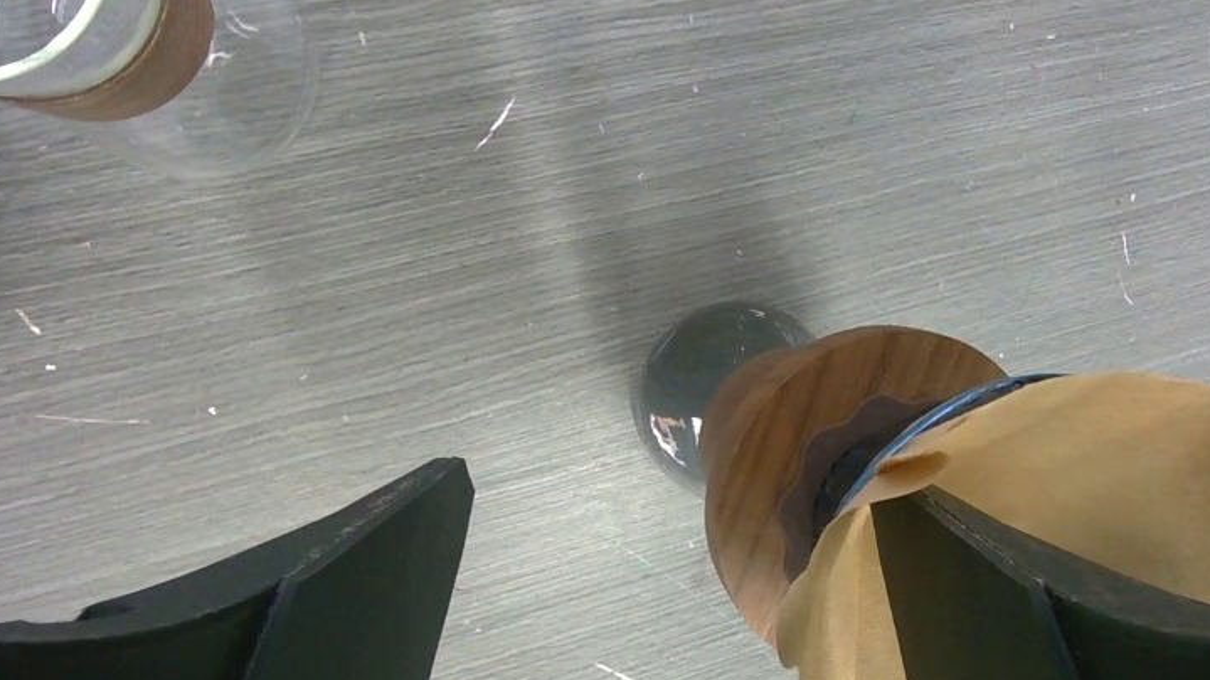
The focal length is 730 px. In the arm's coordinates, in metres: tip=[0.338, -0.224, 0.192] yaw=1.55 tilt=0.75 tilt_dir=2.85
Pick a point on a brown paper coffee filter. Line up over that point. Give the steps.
Brown paper coffee filter: pixel (1131, 465)
Going straight down, the gripper lands at: (574, 377)
Offset right in the image ≈ 0.088 m
Offset up in the image ≈ 0.005 m, after correcting for the viewing angle (in raw pixels, the point is below the landing spot)
Image right, in the arm's axes = (cos(yaw), sin(yaw)) = (cos(1.55), sin(1.55)) = (0.021, 1.000)
Image up, in the arm's axes = (-sin(yaw), cos(yaw)) = (-1.000, 0.021)
Move = offset right × image right + offset up × image up = 0.088 × (0.021, 1.000) + 0.005 × (-1.000, 0.021) = (-0.003, 0.088) m
Target = tip + move = (0.338, -0.224) + (-0.003, 0.088) = (0.335, -0.136) m
Length of the move = √((-0.003)² + 0.088²) = 0.088 m
Lined up already (within 0.02 m)? 0.088 ≥ 0.02, so no
